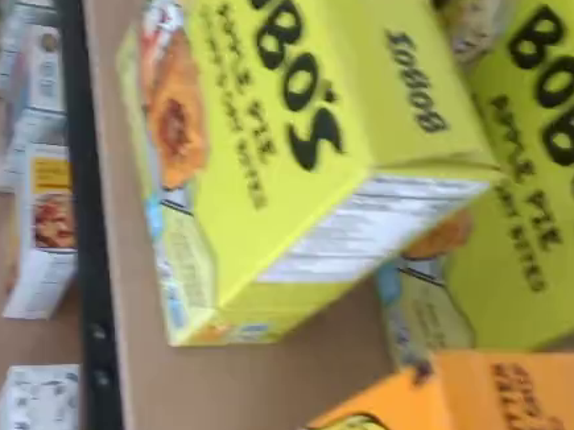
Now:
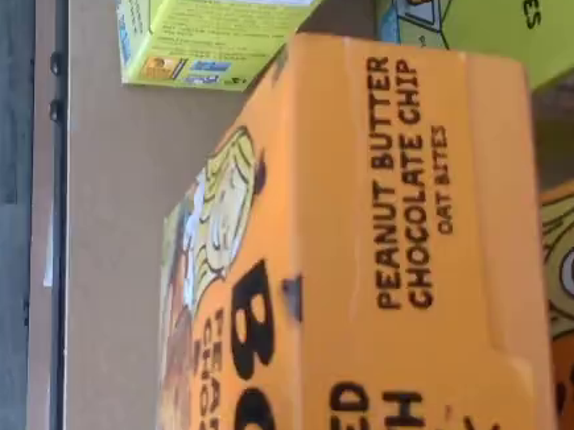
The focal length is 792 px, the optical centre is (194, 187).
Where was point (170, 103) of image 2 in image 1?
[215, 361]
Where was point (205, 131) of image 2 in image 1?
[248, 384]
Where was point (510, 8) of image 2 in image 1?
[511, 274]
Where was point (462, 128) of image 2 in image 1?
[570, 416]
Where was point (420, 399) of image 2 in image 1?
out of view
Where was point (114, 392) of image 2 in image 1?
out of view
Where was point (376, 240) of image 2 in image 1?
out of view
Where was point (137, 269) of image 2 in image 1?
out of view
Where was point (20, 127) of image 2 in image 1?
out of view
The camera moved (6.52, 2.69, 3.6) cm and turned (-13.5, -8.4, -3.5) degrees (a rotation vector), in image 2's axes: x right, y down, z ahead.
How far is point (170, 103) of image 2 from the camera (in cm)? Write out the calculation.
In image 1: (215, 361)
Lens distortion: small
Without the rotation = (215, 361) rotated by (13.5, 8.4, 3.5) degrees = (326, 177)
Shift in x = 326 - 170 = 156 px
Pixels from centre = 326 - 194 = 132 px
Depth = (focal length · move right - pixels from centre · move ahead) / shift = (792 · 6.52 - 132 · 3.6) / 156 = (5163.84 - 475.2) / 156 = 4688.64 / 156 = 30.1 cm
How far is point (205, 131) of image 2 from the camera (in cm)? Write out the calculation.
In image 1: (248, 384)
Lens distortion: small
Without the rotation = (248, 384) rotated by (13.5, 8.4, 3.5) degrees = (357, 202)
Shift in x = 357 - 205 = 152 px
Pixels from centre = 357 - 194 = 163 px
Depth = (focal length · move right - pixels from centre · move ahead) / shift = (792 · 6.52 - 163 · 3.6) / 152 = (5163.84 - 586.8) / 152 = 4577.04 / 152 = 30.1 cm
